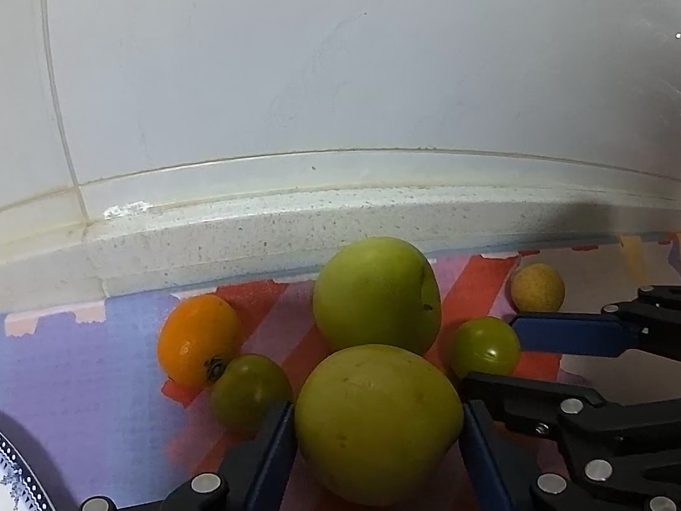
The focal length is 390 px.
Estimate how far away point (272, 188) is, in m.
0.158
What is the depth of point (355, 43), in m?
0.123
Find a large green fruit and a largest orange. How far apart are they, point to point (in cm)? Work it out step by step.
Large green fruit: pixel (376, 416), depth ≈ 9.5 cm
Largest orange: pixel (199, 338), depth ≈ 12.8 cm
Offset in the image plane ≈ 6.5 cm
Depth offset = 12.8 - 9.5 = 3.3 cm
Distance = √(offset in the image plane² + depth offset²) = √(6.5² + 3.3²) = 7.3 cm
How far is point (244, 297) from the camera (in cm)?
16.4
